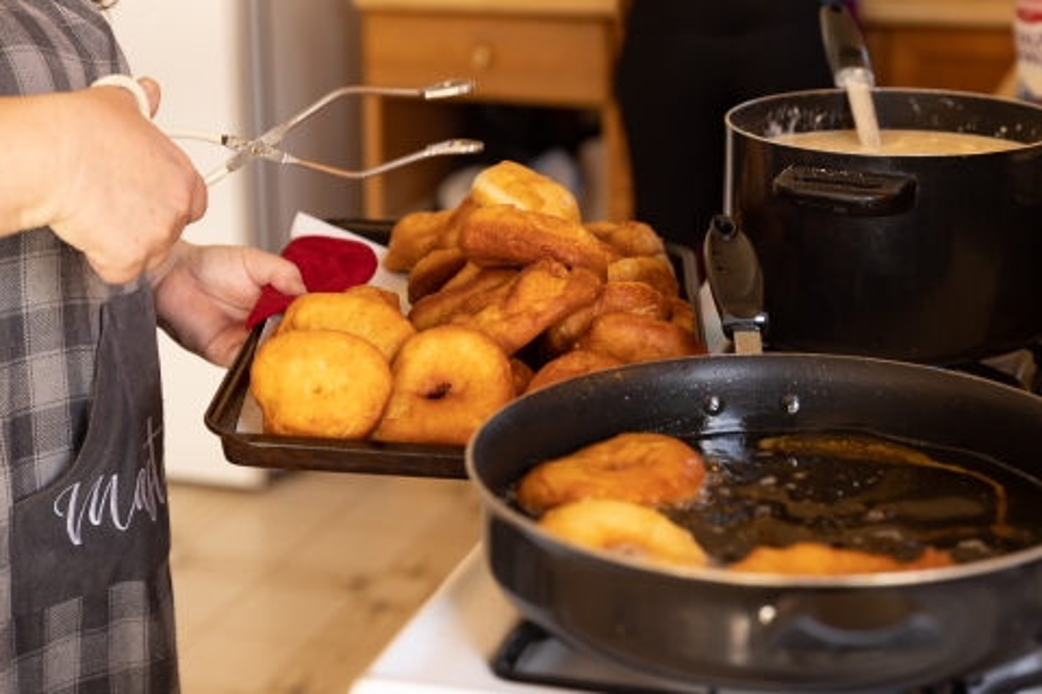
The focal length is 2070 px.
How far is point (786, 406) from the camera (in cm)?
117.8
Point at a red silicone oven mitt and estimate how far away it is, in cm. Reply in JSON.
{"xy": [318, 270], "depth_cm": 152.4}
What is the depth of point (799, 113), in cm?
154.8
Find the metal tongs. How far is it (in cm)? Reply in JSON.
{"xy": [278, 131], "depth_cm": 147.5}
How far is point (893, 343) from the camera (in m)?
1.343
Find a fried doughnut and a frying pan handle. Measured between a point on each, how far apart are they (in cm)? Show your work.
Fried doughnut: at (832, 560), depth ≈ 101.2 cm
Frying pan handle: at (856, 638), depth ≈ 96.6 cm
Gap in the image plane ≈ 3.2 cm
Depth gap = 101.2 - 96.6 = 4.6 cm
Total distance = sqrt(gap in the image plane^2 + depth gap^2) = sqrt(3.2^2 + 4.6^2) = 5.6 cm
